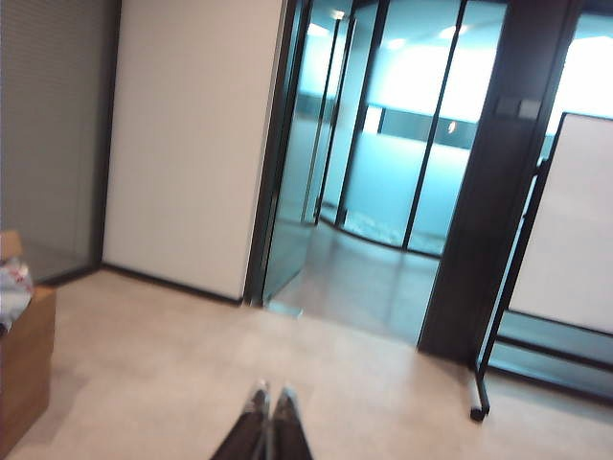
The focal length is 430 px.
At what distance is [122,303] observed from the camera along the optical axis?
94.17 inches

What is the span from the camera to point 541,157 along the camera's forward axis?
6.761 feet

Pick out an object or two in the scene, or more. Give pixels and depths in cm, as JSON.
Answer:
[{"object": "wheeled stand", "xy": [565, 240], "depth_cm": 190.4}]

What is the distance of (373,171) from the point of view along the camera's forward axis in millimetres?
4198

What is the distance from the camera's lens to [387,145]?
409.2 centimetres

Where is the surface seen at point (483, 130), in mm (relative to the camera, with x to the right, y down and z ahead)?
(828, -494, 2145)

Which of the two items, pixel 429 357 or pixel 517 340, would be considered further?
pixel 429 357

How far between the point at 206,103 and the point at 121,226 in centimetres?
96.3

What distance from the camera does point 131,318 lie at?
2.253m

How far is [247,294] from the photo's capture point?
264.3cm

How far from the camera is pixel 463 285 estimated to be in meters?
2.317

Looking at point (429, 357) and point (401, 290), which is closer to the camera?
point (429, 357)

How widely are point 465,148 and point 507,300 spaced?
203.0 cm

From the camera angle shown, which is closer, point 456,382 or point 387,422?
point 387,422

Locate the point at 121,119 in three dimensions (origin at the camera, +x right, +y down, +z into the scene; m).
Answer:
(-1.136, -0.658, 2.566)

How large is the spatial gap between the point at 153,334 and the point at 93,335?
263 mm

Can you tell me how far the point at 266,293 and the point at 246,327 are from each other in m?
0.367

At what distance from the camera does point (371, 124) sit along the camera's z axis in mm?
4014
